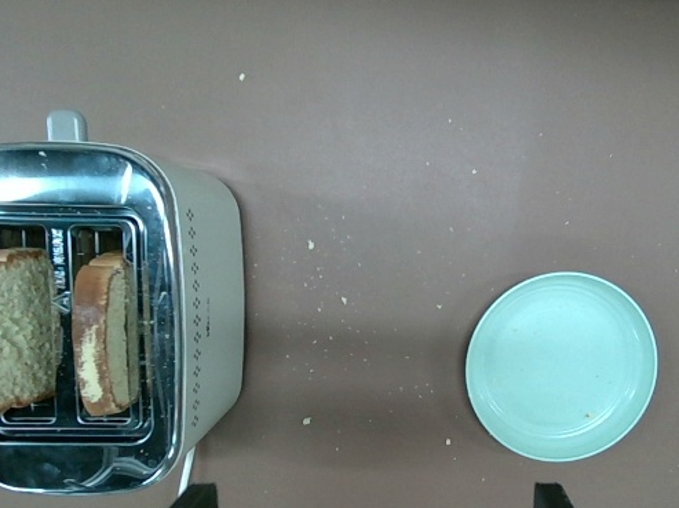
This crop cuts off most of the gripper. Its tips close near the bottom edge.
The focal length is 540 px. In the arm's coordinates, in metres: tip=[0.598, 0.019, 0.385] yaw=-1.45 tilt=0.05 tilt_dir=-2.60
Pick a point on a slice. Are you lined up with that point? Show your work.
Slice: pixel (14, 333)
Spot straight below the gripper: (394, 302)
Offset right in the image ≈ -0.251 m
Offset up in the image ≈ 0.015 m (as if seen from straight overhead; perspective puts the point's pixel below the landing spot)
Image right, in the arm's axes = (cos(yaw), sin(yaw)) = (cos(-1.45), sin(-1.45)) = (0.121, -0.993)
Image up, in the arm's axes = (-sin(yaw), cos(yaw)) = (0.993, 0.121)
Move = offset right × image right + offset up × image up = -0.251 × (0.121, -0.993) + 0.015 × (0.993, 0.121) = (-0.015, 0.251) m
New position = tip + move = (0.598, 0.019) + (-0.015, 0.251) = (0.583, 0.270) m
Distance to move = √((-0.015)² + 0.251²) = 0.251 m
Lined up (within 0.02 m)? 0.251 ≥ 0.02, so no
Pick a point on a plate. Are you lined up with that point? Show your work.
Plate: pixel (562, 358)
Spot straight below the gripper: (394, 302)
Offset right in the image ≈ 0.174 m
Offset up in the image ≈ -0.062 m
Image right, in the arm's axes = (cos(yaw), sin(yaw)) = (cos(-1.45), sin(-1.45)) = (0.121, -0.993)
Image up, in the arm's axes = (-sin(yaw), cos(yaw)) = (0.993, 0.121)
Move = offset right × image right + offset up × image up = 0.174 × (0.121, -0.993) + (-0.062) × (0.993, 0.121) = (-0.041, -0.180) m
New position = tip + move = (0.598, 0.019) + (-0.041, -0.180) = (0.557, -0.161) m
Distance to move = √((-0.041)² + (-0.180)²) = 0.185 m
Lined up (within 0.02 m)? 0.185 ≥ 0.02, so no
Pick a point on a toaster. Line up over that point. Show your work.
Toaster: pixel (75, 197)
Spot straight below the gripper: (394, 302)
Offset right in the image ≈ -0.208 m
Offset up in the image ≈ 0.105 m
Image right, in the arm's axes = (cos(yaw), sin(yaw)) = (cos(-1.45), sin(-1.45)) = (0.121, -0.993)
Image up, in the arm's axes = (-sin(yaw), cos(yaw)) = (0.993, 0.121)
Move = offset right × image right + offset up × image up = -0.208 × (0.121, -0.993) + 0.105 × (0.993, 0.121) = (0.079, 0.219) m
New position = tip + move = (0.598, 0.019) + (0.079, 0.219) = (0.677, 0.238) m
Distance to move = √(0.079² + 0.219²) = 0.233 m
Lined up already (within 0.02 m)? 0.233 ≥ 0.02, so no
